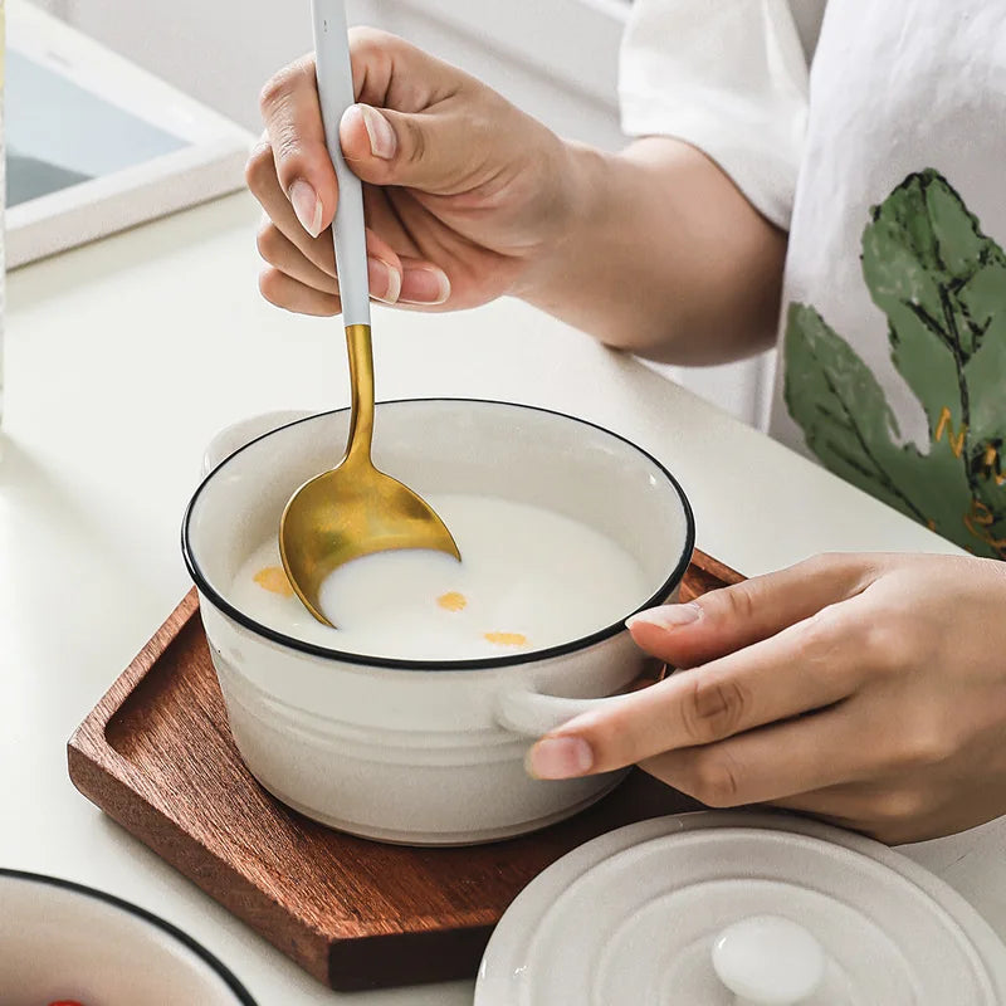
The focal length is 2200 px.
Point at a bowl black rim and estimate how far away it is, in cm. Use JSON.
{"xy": [438, 664], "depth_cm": 52.9}
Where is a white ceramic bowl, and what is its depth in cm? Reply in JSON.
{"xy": [424, 708], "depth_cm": 53.5}
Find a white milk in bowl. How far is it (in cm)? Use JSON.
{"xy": [465, 596], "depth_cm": 61.1}
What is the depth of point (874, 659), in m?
0.545
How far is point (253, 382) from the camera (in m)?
0.804
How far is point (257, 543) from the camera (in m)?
0.623
